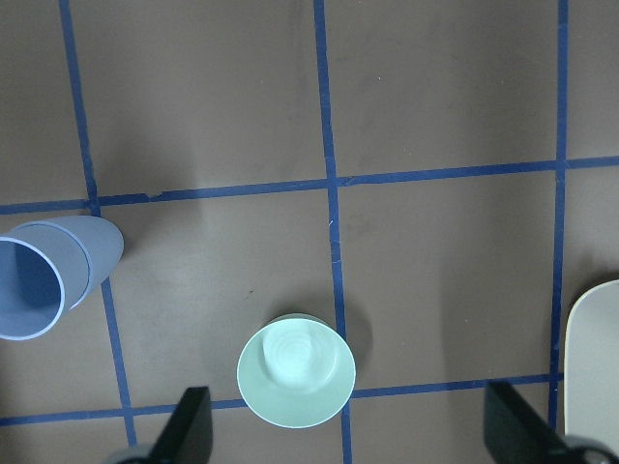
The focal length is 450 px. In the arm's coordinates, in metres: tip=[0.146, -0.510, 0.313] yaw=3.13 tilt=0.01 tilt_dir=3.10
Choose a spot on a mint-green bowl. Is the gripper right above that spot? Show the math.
Mint-green bowl: at (297, 371)
Going straight down, the gripper lands at: (319, 254)
Gap right in the picture: about -0.027 m
Gap up in the picture: about -0.131 m
Picture right, in the arm's axes = (cos(yaw), sin(yaw)) = (cos(3.13), sin(3.13)) = (-1.000, 0.012)
Picture up, in the arm's axes = (-sin(yaw), cos(yaw)) = (-0.012, -1.000)
Move = gap right * picture right + gap up * picture up = -0.027 * (-1.000, 0.012) + (-0.131) * (-0.012, -1.000) = (0.029, 0.131) m
Target = tip + move = (0.146, -0.510) + (0.029, 0.131) = (0.175, -0.379) m
Length of the move = sqrt(0.029^2 + 0.131^2) = 0.134 m
Lined up (within 0.02 m)? 0.134 >= 0.02, so no
